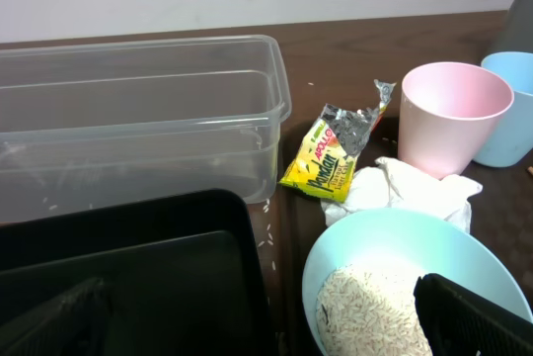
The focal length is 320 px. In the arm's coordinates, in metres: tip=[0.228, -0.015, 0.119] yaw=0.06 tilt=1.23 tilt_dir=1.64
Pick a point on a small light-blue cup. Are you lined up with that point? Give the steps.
Small light-blue cup: at (529, 104)
Going straight down, the gripper lands: below the image
Error right in the image ~ 0.202 m
Error up in the image ~ 0.169 m
Image right, in the arm's axes = (cos(yaw), sin(yaw)) = (cos(0.06), sin(0.06)) = (0.998, 0.060)
Image up, in the arm's axes = (-sin(yaw), cos(yaw)) = (-0.060, 0.998)
Move = error right * image right + error up * image up = 0.202 * (0.998, 0.060) + 0.169 * (-0.060, 0.998) = (0.191, 0.181) m
Target = tip + move = (0.228, -0.015) + (0.191, 0.181) = (0.419, 0.166) m
Length of the move = sqrt(0.191**2 + 0.181**2) = 0.263 m
Lined up (within 0.02 m)? 0.263 >= 0.02, so no
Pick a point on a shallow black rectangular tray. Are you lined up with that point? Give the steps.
Shallow black rectangular tray: at (95, 267)
Going straight down, the gripper lands: below the image
Error right in the image ~ -0.130 m
Error up in the image ~ 0.077 m
Image right, in the arm's axes = (cos(yaw), sin(yaw)) = (cos(0.06), sin(0.06)) = (0.998, 0.060)
Image up, in the arm's axes = (-sin(yaw), cos(yaw)) = (-0.060, 0.998)
Move = error right * image right + error up * image up = -0.130 * (0.998, 0.060) + 0.077 * (-0.060, 0.998) = (-0.134, 0.069) m
Target = tip + move = (0.228, -0.015) + (-0.134, 0.069) = (0.094, 0.054) m
Length of the move = sqrt((-0.134)**2 + 0.069**2) = 0.151 m
Lined up (within 0.02 m)? 0.151 >= 0.02, so no
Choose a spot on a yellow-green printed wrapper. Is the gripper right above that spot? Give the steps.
Yellow-green printed wrapper: at (331, 153)
Going straight down, the gripper lands: below the image
Error right in the image ~ 0.059 m
Error up in the image ~ 0.181 m
Image right, in the arm's axes = (cos(yaw), sin(yaw)) = (cos(0.06), sin(0.06)) = (0.998, 0.060)
Image up, in the arm's axes = (-sin(yaw), cos(yaw)) = (-0.060, 0.998)
Move = error right * image right + error up * image up = 0.059 * (0.998, 0.060) + 0.181 * (-0.060, 0.998) = (0.048, 0.184) m
Target = tip + move = (0.228, -0.015) + (0.048, 0.184) = (0.276, 0.169) m
Length of the move = sqrt(0.048**2 + 0.184**2) = 0.190 m
Lined up (within 0.02 m)? 0.190 >= 0.02, so no
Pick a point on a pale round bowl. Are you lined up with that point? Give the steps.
Pale round bowl: at (411, 242)
Going straight down, the gripper lands: below the image
Error right in the image ~ 0.097 m
Error up in the image ~ 0.077 m
Image right, in the arm's axes = (cos(yaw), sin(yaw)) = (cos(0.06), sin(0.06)) = (0.998, 0.060)
Image up, in the arm's axes = (-sin(yaw), cos(yaw)) = (-0.060, 0.998)
Move = error right * image right + error up * image up = 0.097 * (0.998, 0.060) + 0.077 * (-0.060, 0.998) = (0.092, 0.083) m
Target = tip + move = (0.228, -0.015) + (0.092, 0.083) = (0.320, 0.068) m
Length of the move = sqrt(0.092**2 + 0.083**2) = 0.124 m
Lined up (within 0.02 m)? 0.124 >= 0.02, so no
